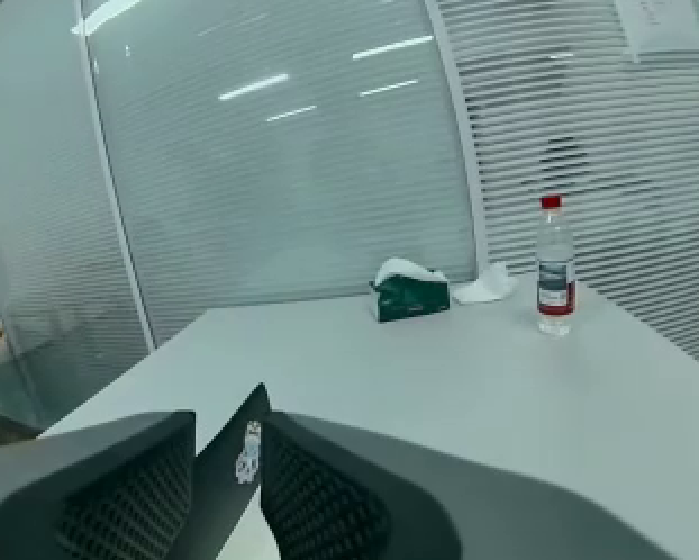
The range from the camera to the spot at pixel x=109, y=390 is 21.0 in.
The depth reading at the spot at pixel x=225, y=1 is 28.8 in.
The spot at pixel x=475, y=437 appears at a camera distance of 15.2 in.
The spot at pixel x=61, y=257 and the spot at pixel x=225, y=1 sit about 44.3 in from each other.
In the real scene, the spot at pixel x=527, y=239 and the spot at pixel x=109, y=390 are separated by 40.1 in, point to point.
